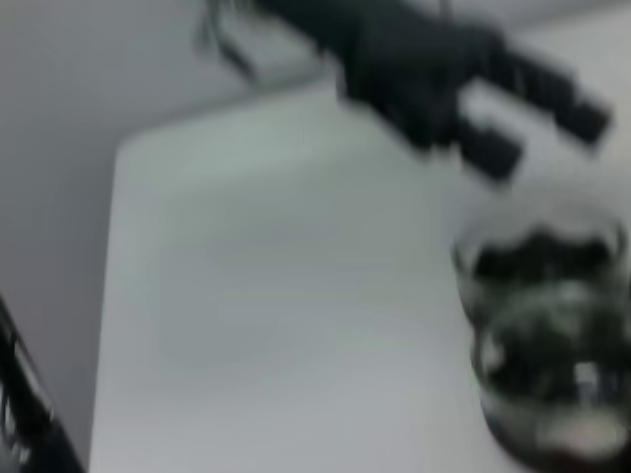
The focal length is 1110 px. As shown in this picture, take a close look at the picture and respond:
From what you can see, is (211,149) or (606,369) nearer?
(606,369)

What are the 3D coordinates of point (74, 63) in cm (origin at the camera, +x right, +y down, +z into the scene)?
(-17.1, -12.3, 77.3)

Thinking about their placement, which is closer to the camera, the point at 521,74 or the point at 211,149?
the point at 521,74

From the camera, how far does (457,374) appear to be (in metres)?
0.52

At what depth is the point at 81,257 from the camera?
0.87m

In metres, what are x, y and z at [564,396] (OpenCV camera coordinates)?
(0.095, 0.061, 0.445)

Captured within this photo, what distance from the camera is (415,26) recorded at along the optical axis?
1.564 ft

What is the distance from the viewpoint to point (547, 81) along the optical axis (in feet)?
1.64

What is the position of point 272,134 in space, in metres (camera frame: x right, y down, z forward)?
(-0.030, -0.070, 0.764)

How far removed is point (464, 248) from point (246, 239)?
0.522 feet

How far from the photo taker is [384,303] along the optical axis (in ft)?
1.89

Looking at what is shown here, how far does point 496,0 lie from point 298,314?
1.086ft

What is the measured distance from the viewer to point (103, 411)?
1.810 ft

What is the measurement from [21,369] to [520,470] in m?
1.06

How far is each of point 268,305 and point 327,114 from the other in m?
0.22

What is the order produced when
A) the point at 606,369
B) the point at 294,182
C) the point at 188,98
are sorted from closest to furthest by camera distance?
1. the point at 606,369
2. the point at 294,182
3. the point at 188,98

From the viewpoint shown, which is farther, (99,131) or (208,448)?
(99,131)

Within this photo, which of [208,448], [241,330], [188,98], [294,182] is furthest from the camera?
[188,98]

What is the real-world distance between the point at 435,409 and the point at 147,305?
0.19 metres

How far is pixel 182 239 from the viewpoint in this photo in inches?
26.52

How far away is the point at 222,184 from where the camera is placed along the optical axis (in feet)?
2.37

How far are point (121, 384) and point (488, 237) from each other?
0.650 feet

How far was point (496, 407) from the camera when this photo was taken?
0.45 m
